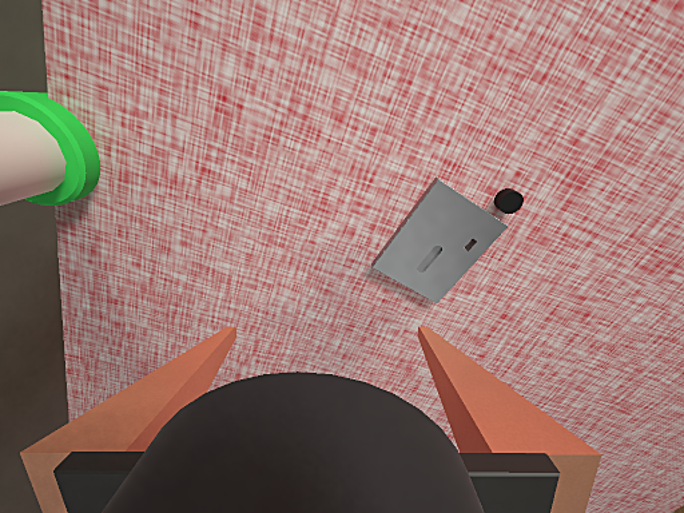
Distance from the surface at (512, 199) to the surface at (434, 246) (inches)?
3 in
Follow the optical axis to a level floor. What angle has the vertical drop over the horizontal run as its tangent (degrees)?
64 deg
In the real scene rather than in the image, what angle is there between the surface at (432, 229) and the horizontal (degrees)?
0 deg
